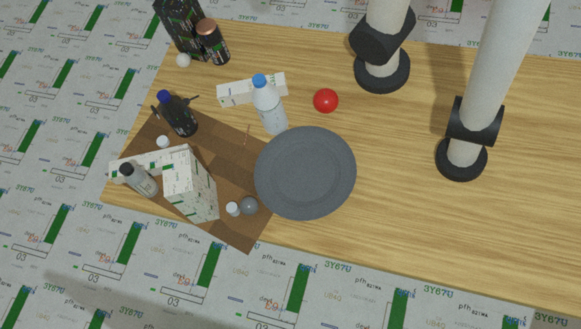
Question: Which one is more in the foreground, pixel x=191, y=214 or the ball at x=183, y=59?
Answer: Pixel x=191, y=214.

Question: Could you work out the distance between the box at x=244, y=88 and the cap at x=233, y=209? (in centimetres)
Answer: About 30.7 centimetres.

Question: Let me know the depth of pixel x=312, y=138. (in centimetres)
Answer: About 112.5 centimetres.

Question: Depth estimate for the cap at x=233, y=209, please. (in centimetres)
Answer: About 106.5 centimetres.

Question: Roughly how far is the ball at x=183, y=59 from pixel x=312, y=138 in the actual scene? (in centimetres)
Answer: About 42.4 centimetres.

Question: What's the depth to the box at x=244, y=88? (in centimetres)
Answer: About 117.3 centimetres.

